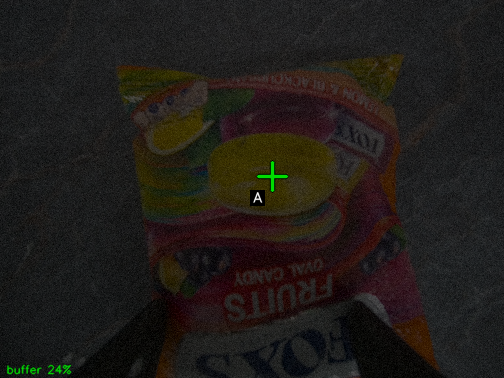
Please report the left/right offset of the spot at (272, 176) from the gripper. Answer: 0.004 m right.
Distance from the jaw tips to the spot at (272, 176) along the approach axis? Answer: 0.014 m.
